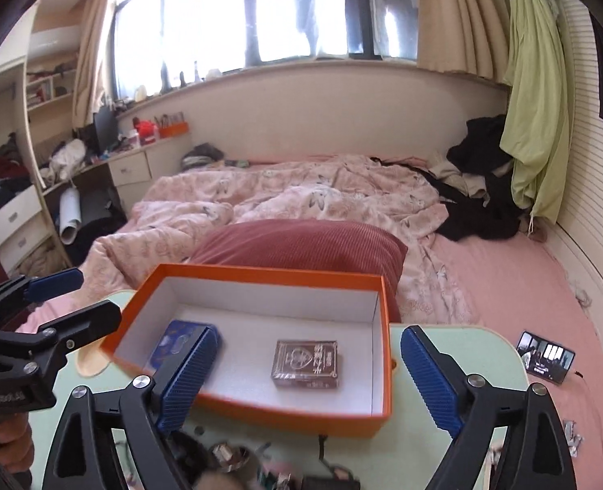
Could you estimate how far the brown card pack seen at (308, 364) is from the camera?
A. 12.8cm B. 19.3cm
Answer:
B.
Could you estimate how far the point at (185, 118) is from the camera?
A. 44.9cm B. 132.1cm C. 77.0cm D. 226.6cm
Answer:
B.
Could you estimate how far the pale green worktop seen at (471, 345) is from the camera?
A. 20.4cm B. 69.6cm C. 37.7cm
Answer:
A.
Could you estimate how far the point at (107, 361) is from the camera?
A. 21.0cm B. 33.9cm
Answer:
A.
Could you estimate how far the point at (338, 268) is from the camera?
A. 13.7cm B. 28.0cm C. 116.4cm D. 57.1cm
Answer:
B.
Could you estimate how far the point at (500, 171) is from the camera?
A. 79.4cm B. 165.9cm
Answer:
A.
